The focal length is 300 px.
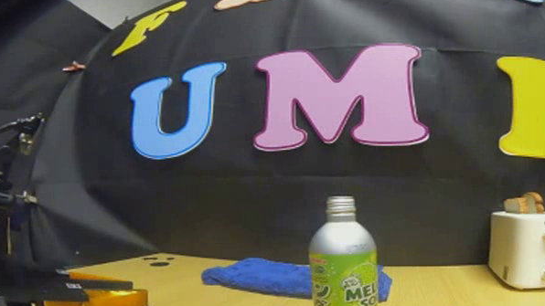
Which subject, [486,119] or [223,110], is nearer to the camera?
[486,119]

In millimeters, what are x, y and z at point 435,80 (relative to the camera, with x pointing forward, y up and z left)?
(526, 188, -318)

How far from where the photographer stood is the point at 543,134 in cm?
41.7

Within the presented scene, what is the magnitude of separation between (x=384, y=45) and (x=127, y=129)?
71.6 centimetres

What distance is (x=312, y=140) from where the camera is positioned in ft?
2.000

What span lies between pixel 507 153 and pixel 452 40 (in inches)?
12.24

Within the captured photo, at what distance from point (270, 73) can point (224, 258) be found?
1.661ft

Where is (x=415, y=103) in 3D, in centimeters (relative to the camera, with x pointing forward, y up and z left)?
(53.8, 12.5, -27.8)

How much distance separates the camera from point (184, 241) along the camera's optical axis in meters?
0.727

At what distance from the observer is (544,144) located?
41.5 cm

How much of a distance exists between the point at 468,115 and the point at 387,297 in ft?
1.426

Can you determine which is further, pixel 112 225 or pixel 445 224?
pixel 112 225

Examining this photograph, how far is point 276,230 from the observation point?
63.1cm

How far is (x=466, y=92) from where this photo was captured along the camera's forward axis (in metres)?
0.498

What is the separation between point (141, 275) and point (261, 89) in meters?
0.531

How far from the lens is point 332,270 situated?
23.4 cm

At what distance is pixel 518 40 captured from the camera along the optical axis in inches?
18.12

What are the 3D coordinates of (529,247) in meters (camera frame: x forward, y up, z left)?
(0.295, -0.148, -0.388)

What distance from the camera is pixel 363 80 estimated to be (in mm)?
581

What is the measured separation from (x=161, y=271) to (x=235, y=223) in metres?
0.221
